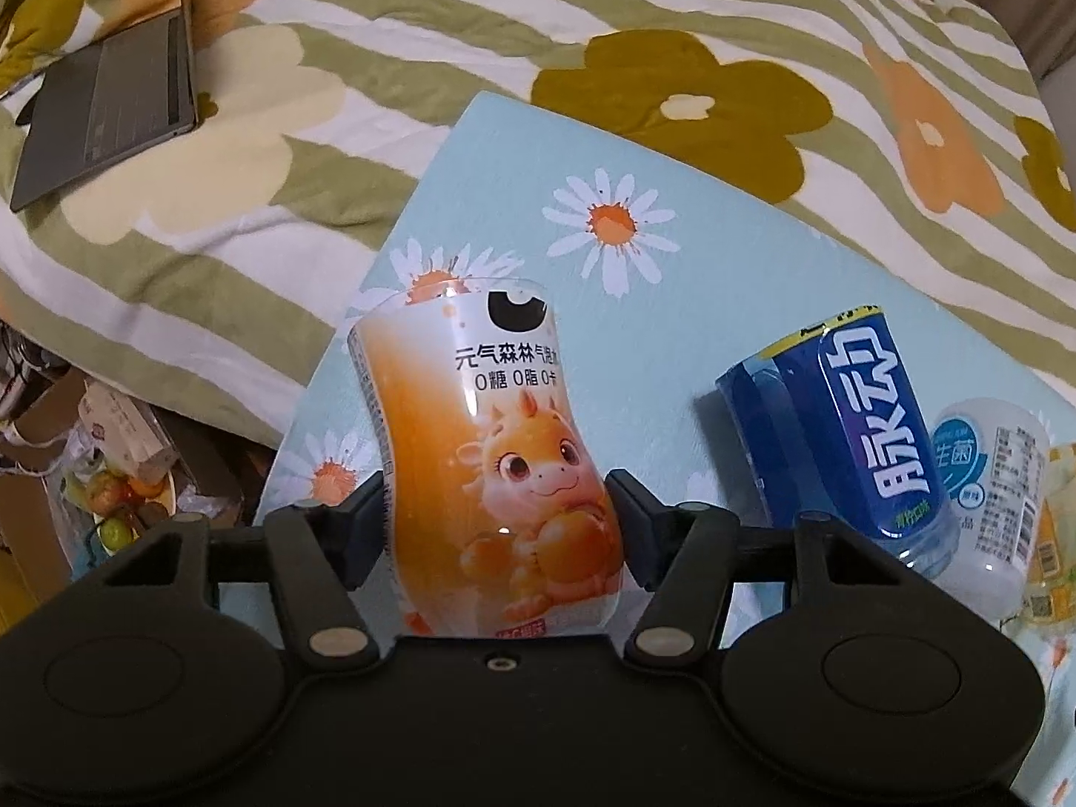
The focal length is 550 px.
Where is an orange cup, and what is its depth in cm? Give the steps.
Location: (491, 450)
Edge pixels: (383, 472), (579, 433)
Span in the image = sqrt((579 - 383)**2 + (472 - 433)**2) = 200 px
Actual span ~ 4.5 cm
Distance from the camera = focal length * actual span / span in the image = 550 * 4.5 / 200 = 12.4 cm
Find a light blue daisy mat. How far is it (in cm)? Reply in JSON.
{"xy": [662, 304], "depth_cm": 19.9}
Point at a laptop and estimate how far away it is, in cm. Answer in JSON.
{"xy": [114, 111], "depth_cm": 41.2}
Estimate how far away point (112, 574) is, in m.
0.07
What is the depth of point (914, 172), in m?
0.49
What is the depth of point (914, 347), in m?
0.21
